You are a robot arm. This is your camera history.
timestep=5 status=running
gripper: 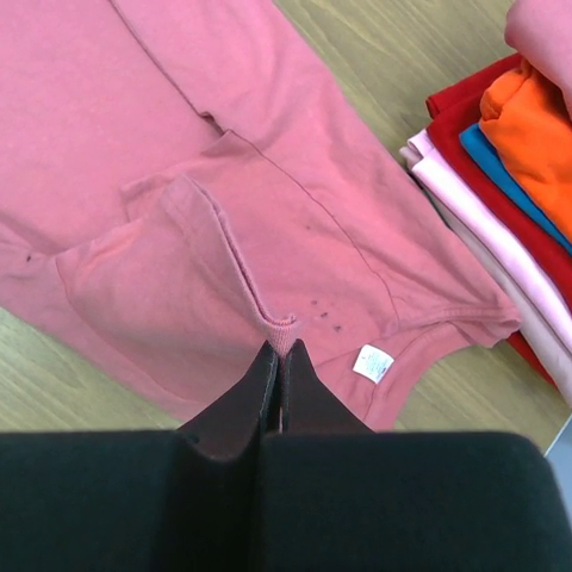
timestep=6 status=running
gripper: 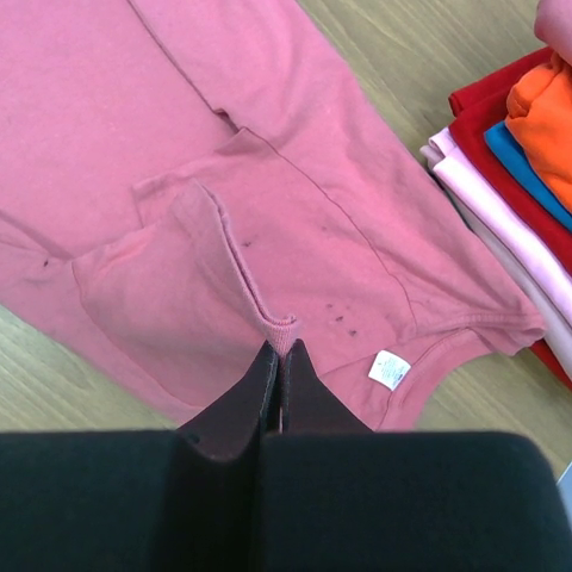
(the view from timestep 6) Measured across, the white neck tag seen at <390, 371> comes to 1 in.
